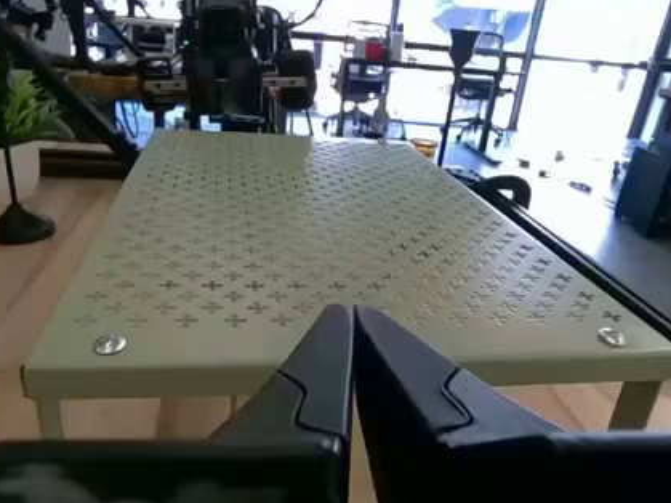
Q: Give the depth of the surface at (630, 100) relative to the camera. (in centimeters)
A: 425.5 centimeters, roughly.
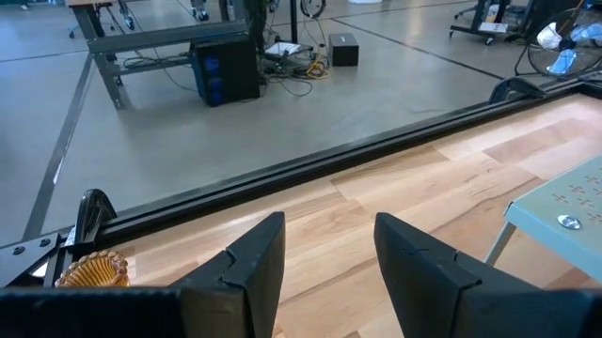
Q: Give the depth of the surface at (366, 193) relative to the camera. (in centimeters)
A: 37.2 centimeters, roughly.
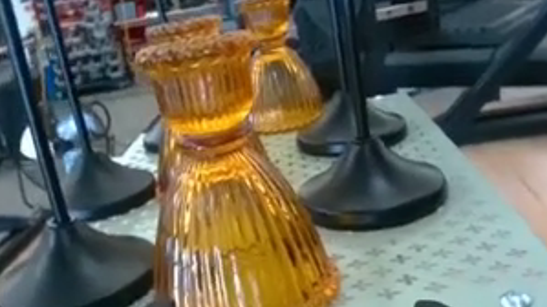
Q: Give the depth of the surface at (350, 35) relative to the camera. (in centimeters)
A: 30.2 centimeters, roughly.
